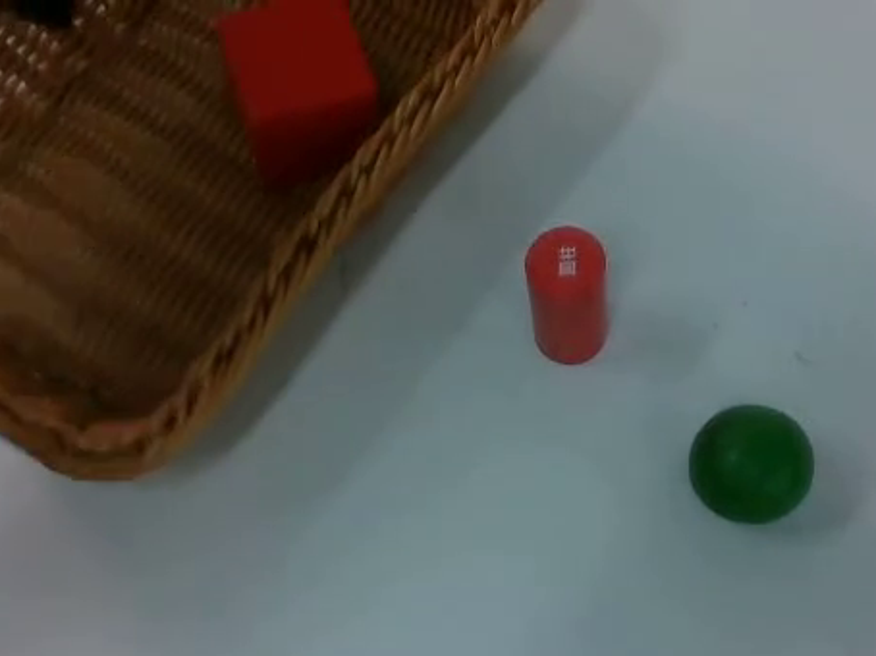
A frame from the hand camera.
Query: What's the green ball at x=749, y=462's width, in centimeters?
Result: 4.4
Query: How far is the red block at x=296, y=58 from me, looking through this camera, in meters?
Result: 0.461
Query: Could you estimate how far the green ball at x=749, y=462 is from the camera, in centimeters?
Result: 41.9
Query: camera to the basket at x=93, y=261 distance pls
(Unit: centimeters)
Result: 50.4
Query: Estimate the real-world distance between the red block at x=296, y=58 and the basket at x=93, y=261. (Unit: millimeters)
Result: 125
